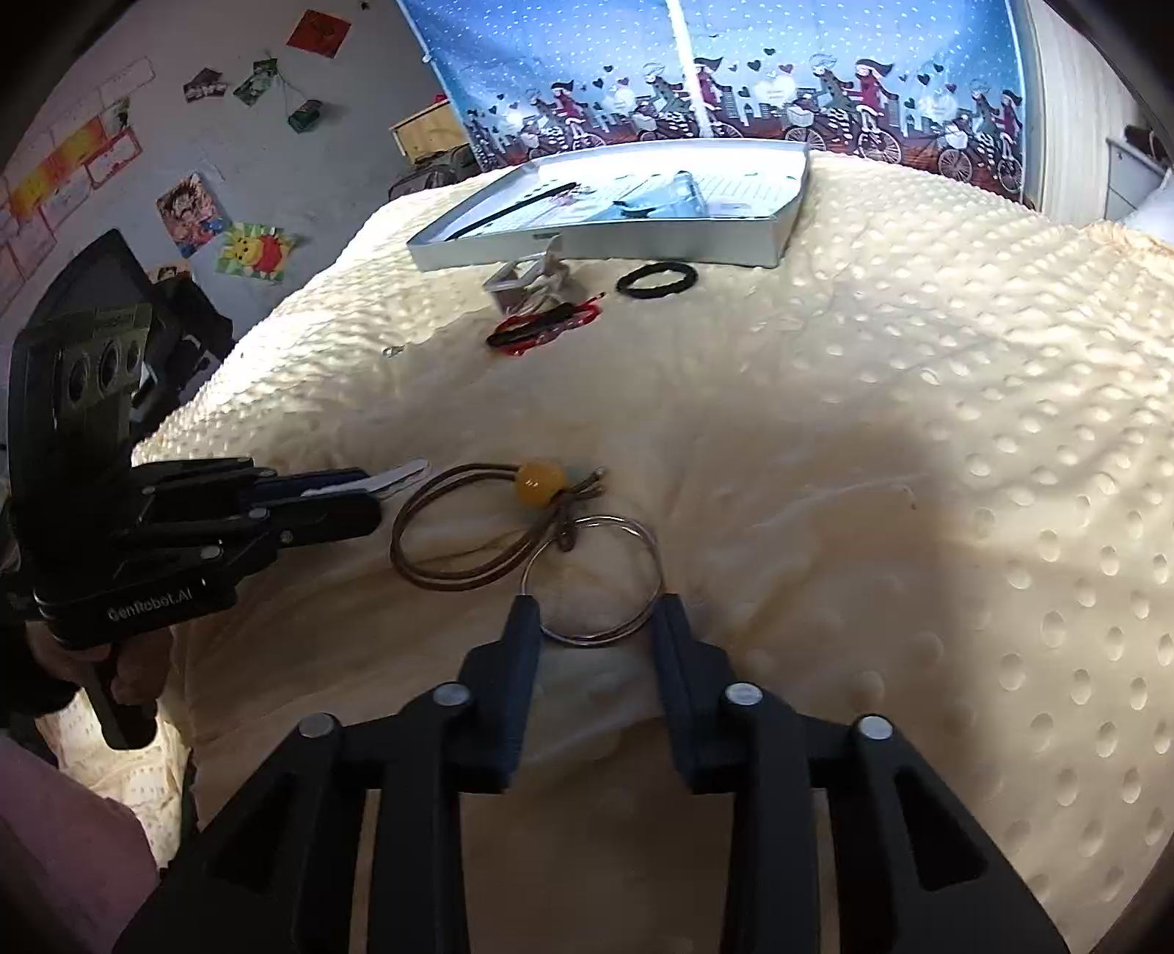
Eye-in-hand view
**Question:** I'm curious how wide the yellow bead is.
**Answer:** 18mm

